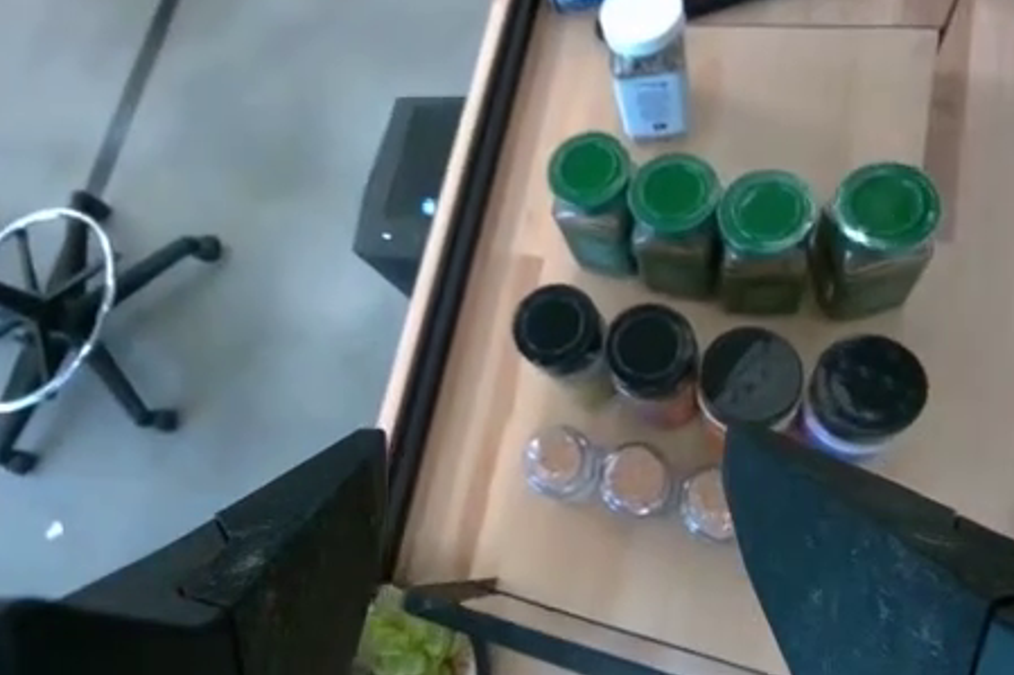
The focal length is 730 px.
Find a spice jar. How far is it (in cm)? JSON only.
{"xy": [676, 183], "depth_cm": 36.5}
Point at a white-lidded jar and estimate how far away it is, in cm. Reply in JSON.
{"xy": [642, 7], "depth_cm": 40.3}
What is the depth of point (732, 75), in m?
0.493
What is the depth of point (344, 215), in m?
1.612
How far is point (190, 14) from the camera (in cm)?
199.7
